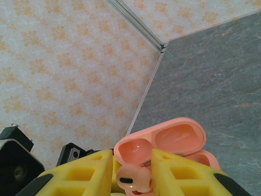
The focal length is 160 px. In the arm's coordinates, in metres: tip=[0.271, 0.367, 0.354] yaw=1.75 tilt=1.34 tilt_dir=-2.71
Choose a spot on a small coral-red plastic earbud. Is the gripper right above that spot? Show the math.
Small coral-red plastic earbud: at (133, 177)
Going straight down, the gripper lands at: (146, 162)
Gap right in the image ~ -0.007 m
Gap up in the image ~ -0.008 m
Image right, in the arm's axes = (cos(yaw), sin(yaw)) = (cos(1.75), sin(1.75)) = (-0.178, 0.984)
Image up, in the arm's axes = (-sin(yaw), cos(yaw)) = (-0.984, -0.178)
Move = gap right * image right + gap up * image up = -0.007 * (-0.178, 0.984) + (-0.008) * (-0.984, -0.178) = (0.009, -0.005) m
New position = tip + move = (0.271, 0.367) + (0.009, -0.005) = (0.280, 0.362) m
Distance to move = sqrt(0.009**2 + (-0.005)**2) = 0.010 m
Lined up (within 0.02 m)? 0.010 < 0.02, so yes
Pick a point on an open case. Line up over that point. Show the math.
Open case: at (179, 137)
Going straight down, the gripper lands at: (146, 162)
Gap right in the image ~ 0.023 m
Gap up in the image ~ 0.011 m
Image right, in the arm's axes = (cos(yaw), sin(yaw)) = (cos(1.75), sin(1.75)) = (-0.178, 0.984)
Image up, in the arm's axes = (-sin(yaw), cos(yaw)) = (-0.984, -0.178)
Move = gap right * image right + gap up * image up = 0.023 * (-0.178, 0.984) + 0.011 * (-0.984, -0.178) = (-0.015, 0.021) m
New position = tip + move = (0.271, 0.367) + (-0.015, 0.021) = (0.256, 0.388) m
Distance to move = sqrt((-0.015)**2 + 0.021**2) = 0.026 m
Lined up before moving (within 0.02 m)? 0.026 >= 0.02, so no
